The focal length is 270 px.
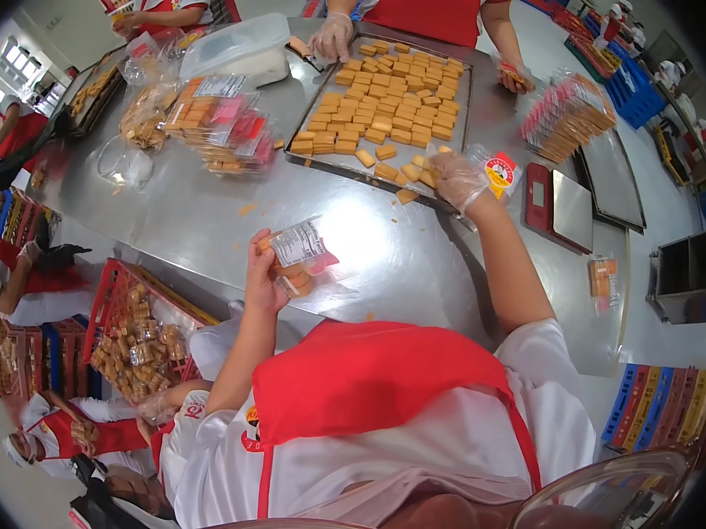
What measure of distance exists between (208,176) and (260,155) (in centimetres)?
15.9

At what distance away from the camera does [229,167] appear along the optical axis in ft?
1.39

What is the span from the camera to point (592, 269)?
1.385ft

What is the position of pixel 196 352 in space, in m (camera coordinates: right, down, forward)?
(-0.533, 0.301, 0.777)

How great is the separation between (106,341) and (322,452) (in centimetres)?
159.3

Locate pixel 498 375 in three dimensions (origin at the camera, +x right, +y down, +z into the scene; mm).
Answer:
(145, 109, 224)

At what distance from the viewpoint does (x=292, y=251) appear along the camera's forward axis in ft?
1.17

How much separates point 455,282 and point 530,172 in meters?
0.30

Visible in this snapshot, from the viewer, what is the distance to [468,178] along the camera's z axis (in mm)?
360

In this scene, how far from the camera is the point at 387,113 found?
46.6 cm

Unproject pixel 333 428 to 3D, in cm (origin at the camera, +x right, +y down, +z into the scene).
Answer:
(-1.5, 13.9, 19.9)

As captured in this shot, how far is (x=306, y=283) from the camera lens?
0.40 meters

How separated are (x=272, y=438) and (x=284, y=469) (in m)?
0.04

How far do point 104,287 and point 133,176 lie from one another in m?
1.24

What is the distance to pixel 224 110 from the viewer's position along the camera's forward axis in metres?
0.31

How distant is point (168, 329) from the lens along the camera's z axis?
981 mm

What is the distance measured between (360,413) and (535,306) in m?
0.29

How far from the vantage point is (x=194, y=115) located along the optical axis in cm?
29.3
